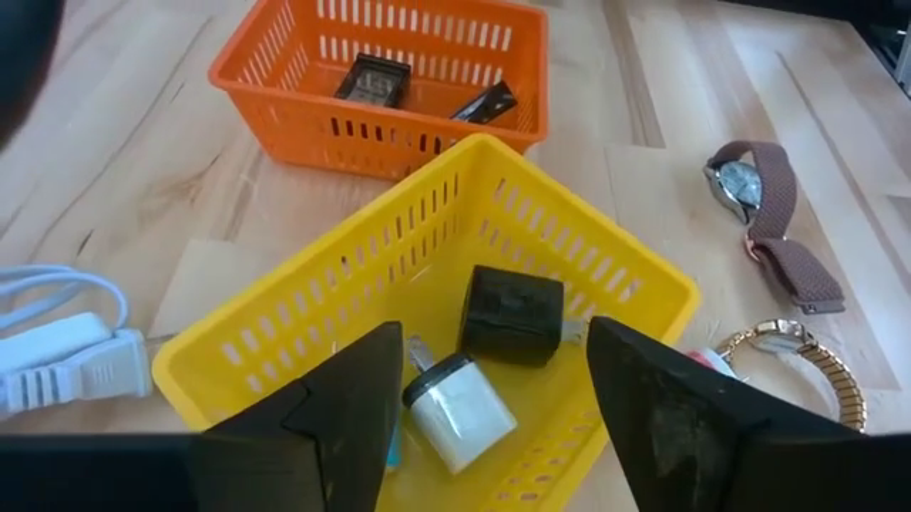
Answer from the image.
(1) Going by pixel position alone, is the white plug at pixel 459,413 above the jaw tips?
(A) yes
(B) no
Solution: B
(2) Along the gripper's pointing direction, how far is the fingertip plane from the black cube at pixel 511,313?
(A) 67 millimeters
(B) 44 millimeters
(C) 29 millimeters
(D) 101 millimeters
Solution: A
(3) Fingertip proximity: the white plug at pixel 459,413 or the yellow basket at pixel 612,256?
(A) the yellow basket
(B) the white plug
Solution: B
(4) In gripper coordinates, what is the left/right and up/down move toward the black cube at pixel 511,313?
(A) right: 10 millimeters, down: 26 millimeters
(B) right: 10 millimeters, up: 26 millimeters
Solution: A
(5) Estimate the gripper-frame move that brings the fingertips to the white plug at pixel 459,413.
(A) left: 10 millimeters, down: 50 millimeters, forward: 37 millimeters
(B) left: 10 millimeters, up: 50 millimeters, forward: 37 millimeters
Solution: A
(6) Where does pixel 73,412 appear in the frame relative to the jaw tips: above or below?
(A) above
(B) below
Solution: B
